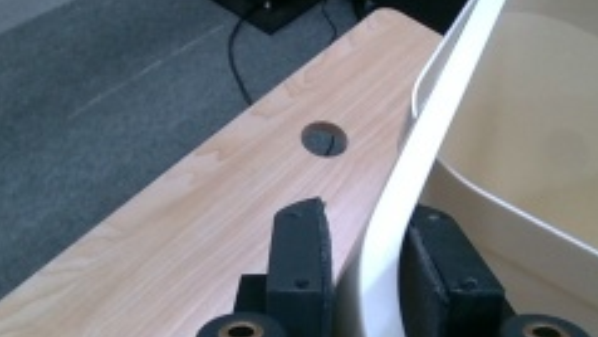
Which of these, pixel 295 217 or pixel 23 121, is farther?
pixel 23 121

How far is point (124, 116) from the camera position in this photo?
1443 mm

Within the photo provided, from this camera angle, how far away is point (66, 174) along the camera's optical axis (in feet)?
4.284

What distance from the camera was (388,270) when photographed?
0.279 ft

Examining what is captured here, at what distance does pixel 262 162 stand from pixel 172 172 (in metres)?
0.088

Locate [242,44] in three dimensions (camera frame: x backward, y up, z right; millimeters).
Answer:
(-1676, 369, -168)

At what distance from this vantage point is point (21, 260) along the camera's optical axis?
1.156m

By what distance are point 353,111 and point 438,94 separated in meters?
0.490

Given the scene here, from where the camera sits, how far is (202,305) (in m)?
0.442

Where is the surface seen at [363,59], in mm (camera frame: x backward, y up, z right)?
(-663, 129, 77)

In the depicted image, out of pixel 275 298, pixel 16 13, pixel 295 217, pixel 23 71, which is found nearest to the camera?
pixel 275 298

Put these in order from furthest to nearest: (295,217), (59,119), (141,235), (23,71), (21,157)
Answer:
(23,71) > (59,119) > (21,157) > (141,235) > (295,217)

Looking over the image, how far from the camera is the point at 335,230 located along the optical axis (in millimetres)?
503

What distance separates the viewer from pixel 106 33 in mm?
1636

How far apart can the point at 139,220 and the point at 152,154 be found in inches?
36.12

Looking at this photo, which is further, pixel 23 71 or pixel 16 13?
pixel 16 13

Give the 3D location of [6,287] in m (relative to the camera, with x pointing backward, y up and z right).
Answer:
(-1.113, -0.246, -0.602)

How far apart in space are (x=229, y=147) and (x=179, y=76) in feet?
3.496

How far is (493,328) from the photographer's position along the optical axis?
0.248ft

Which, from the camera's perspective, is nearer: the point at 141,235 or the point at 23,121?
the point at 141,235

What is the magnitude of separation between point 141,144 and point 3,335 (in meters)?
1.012

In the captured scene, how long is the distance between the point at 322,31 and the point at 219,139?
1.269 m

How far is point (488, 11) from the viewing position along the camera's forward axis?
0.493 ft
